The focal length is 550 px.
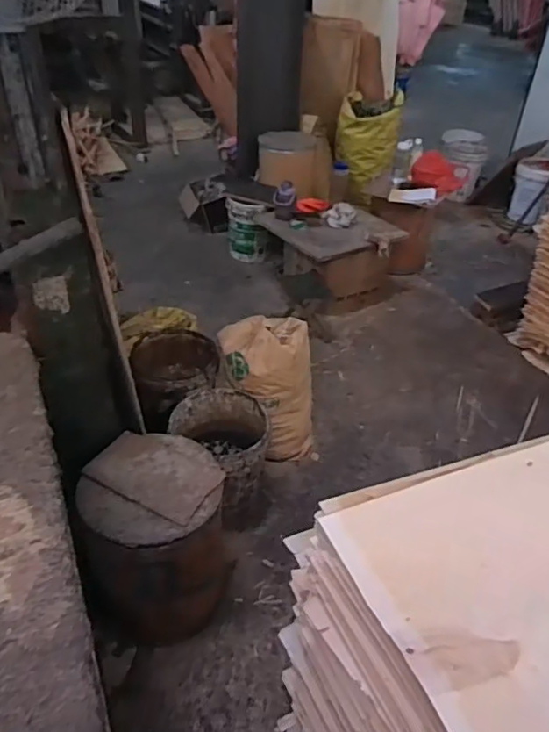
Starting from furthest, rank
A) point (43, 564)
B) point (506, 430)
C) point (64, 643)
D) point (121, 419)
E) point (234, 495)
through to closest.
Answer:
point (506, 430)
point (234, 495)
point (121, 419)
point (43, 564)
point (64, 643)

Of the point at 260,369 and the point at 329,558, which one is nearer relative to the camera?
the point at 329,558

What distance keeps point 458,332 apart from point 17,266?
2.15 meters

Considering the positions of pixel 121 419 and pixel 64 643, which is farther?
pixel 121 419

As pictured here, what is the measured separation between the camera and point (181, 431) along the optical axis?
1.78 metres

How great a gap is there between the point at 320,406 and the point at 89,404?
106.6 centimetres

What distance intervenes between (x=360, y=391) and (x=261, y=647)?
3.686 feet

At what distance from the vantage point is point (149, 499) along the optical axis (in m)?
1.31

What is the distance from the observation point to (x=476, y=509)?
894mm

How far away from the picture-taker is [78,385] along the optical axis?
1.38 m

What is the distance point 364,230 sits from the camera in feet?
8.98

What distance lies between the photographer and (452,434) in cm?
218.1

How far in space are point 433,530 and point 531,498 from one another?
0.19m

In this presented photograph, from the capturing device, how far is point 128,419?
4.890 feet

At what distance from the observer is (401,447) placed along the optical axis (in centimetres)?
213.3

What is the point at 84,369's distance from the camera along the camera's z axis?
136.8 centimetres

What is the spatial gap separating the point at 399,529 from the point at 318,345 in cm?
174.1

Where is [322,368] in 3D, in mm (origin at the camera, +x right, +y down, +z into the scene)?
(215, 10, 2483)

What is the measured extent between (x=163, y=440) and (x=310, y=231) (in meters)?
1.62

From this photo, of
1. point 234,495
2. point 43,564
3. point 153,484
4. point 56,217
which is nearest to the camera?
point 43,564

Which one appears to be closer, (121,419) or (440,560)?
(440,560)

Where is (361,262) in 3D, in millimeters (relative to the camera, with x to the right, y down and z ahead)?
(435, -513, 2748)

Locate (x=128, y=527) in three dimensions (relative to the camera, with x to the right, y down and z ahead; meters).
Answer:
(-0.333, 0.367, 1.257)
